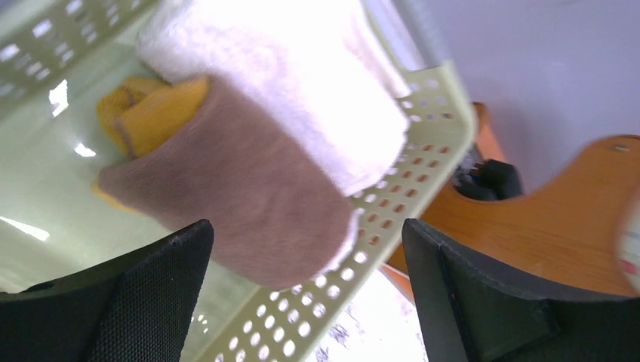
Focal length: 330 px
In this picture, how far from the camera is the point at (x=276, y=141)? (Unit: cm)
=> 19.0 cm
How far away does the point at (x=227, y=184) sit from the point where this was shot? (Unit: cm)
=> 18.3 cm
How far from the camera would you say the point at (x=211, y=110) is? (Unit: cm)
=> 16.8 cm
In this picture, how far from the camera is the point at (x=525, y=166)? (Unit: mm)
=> 352 mm
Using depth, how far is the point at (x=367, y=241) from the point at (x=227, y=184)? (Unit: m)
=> 0.103 m
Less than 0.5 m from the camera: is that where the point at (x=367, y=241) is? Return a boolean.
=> true
